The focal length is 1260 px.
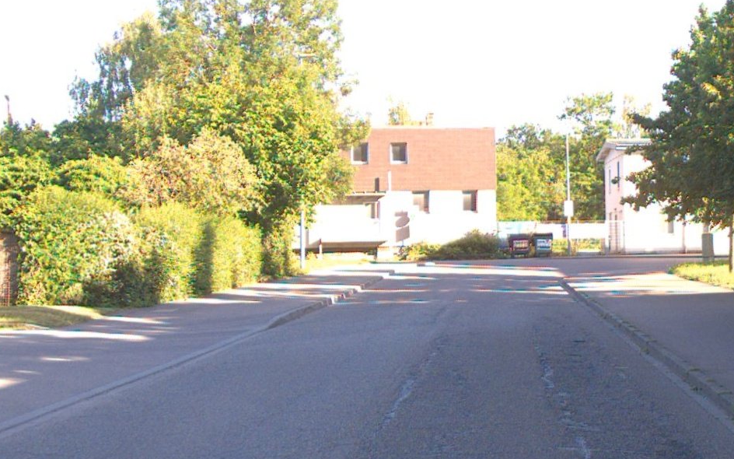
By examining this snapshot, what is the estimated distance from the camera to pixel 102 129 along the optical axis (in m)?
61.3

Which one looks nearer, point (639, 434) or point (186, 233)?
point (639, 434)

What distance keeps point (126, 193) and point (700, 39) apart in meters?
16.8

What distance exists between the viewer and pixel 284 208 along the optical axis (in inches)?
1759

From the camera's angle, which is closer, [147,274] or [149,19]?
[147,274]

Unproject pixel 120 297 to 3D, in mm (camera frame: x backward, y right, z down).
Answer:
(-29441, -5539, 1478)

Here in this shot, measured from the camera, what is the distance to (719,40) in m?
32.5

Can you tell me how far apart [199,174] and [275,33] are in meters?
26.4

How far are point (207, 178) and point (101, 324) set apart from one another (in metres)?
11.3

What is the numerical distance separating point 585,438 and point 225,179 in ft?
91.3

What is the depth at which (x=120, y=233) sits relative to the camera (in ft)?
95.8

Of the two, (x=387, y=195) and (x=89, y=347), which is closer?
(x=89, y=347)

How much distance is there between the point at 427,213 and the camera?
250 feet

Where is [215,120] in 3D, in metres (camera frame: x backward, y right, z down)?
(-43.29, -5.04, -3.50)

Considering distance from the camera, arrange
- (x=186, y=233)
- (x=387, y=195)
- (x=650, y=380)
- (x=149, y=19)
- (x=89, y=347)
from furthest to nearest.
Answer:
(x=387, y=195)
(x=149, y=19)
(x=186, y=233)
(x=89, y=347)
(x=650, y=380)

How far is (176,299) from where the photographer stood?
106ft

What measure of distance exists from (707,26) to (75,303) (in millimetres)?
20248

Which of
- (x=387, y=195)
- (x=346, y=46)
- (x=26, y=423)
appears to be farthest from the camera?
(x=387, y=195)

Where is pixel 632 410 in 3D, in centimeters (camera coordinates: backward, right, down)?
(-1140, 244, 160)

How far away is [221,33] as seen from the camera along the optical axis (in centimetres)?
5930

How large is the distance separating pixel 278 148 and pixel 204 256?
11806 millimetres

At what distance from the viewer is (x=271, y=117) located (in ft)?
147

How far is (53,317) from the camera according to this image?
2614cm
